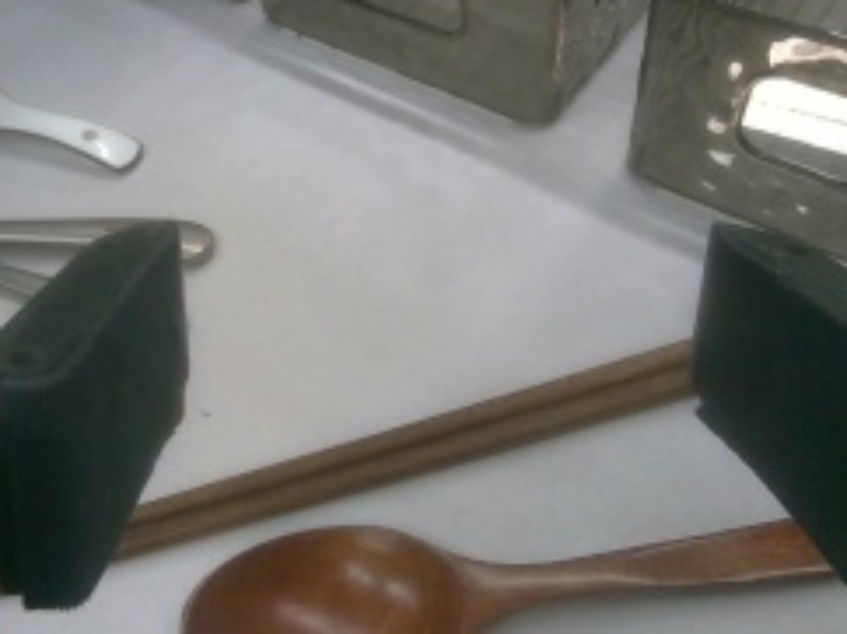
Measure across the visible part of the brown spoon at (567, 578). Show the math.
Real size ≈ 14.5 cm
Edge pixels: (204, 581), (820, 576)
Size in the image = √((820 − 204)² + (581 − 576)²) = 616 px
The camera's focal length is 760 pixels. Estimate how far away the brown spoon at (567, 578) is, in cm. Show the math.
Distance from the camera = focal length × real size / size in the image = 760 × 14.5 / 616 = 17.9 cm
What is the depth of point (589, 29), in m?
0.28
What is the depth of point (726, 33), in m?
0.21
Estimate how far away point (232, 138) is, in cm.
30.8
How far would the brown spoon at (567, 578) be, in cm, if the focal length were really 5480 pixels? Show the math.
Distance from the camera = focal length × real size / size in the image = 5480 × 14.5 / 616 = 129.0 cm
